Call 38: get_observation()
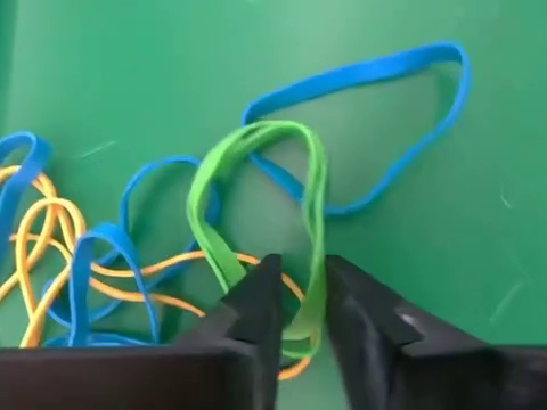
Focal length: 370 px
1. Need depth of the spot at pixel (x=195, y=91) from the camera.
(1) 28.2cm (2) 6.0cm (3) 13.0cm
(3) 13.0cm
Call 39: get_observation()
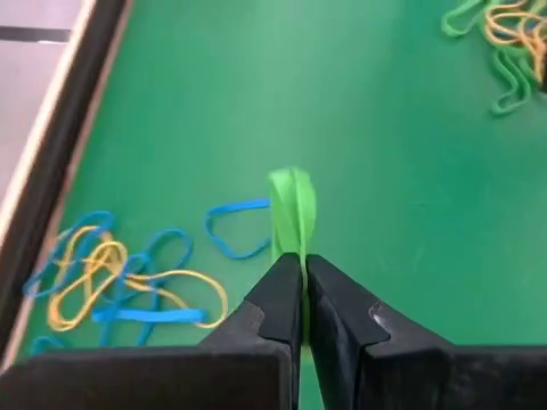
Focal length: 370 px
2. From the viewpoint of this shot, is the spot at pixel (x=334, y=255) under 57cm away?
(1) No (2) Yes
(2) Yes
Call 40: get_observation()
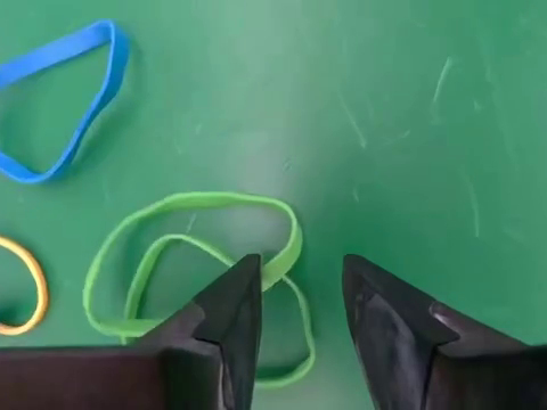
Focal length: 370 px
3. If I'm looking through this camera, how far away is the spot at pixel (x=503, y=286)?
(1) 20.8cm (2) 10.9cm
(2) 10.9cm
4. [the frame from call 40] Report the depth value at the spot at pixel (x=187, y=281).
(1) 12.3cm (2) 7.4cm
(1) 12.3cm
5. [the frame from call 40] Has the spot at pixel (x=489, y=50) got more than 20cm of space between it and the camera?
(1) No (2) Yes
(1) No
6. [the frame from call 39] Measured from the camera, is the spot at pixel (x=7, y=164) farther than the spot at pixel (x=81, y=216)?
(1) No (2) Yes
(2) Yes
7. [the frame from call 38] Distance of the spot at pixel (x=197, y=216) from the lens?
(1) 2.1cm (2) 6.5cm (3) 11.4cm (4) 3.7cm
(3) 11.4cm
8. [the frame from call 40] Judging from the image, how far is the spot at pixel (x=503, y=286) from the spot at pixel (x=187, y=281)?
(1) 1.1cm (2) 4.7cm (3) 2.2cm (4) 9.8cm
(4) 9.8cm
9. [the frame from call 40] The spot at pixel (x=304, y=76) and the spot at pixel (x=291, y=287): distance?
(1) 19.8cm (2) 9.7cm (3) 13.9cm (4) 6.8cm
(4) 6.8cm
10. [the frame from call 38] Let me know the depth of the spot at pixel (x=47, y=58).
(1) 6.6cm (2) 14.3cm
(2) 14.3cm
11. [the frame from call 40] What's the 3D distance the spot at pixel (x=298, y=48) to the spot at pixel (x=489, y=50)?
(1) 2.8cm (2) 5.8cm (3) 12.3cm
(2) 5.8cm
